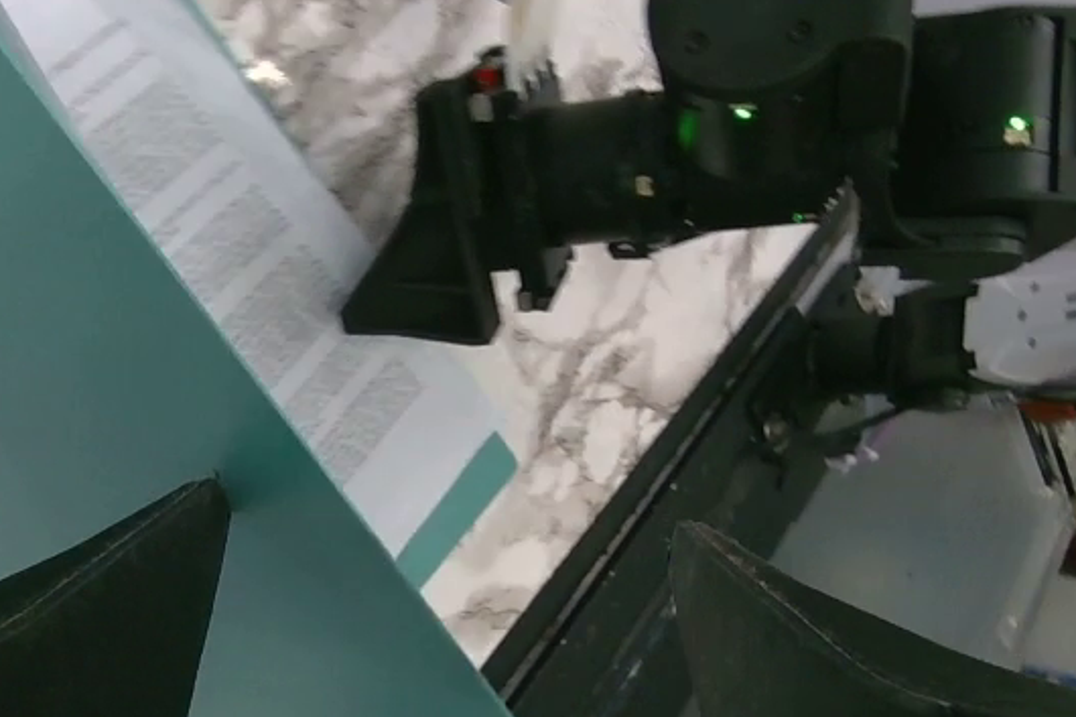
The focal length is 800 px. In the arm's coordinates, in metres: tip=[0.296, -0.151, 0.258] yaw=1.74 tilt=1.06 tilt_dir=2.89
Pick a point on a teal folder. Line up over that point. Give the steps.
Teal folder: pixel (29, 376)
Spot straight below the gripper: (141, 502)
Gap right in the image ≈ -0.063 m
Gap up in the image ≈ 0.032 m
Image right, in the arm's axes = (cos(yaw), sin(yaw)) = (cos(1.74), sin(1.74)) = (-0.168, 0.986)
Image up, in the arm's axes = (-sin(yaw), cos(yaw)) = (-0.986, -0.168)
Move = gap right × image right + gap up × image up = -0.063 × (-0.168, 0.986) + 0.032 × (-0.986, -0.168) = (-0.021, -0.067) m
Goal = tip + move = (0.296, -0.151) + (-0.021, -0.067) = (0.275, -0.218) m
Distance to move = √((-0.021)² + (-0.067)²) = 0.070 m
Already lined up (within 0.02 m)? 0.070 ≥ 0.02, so no
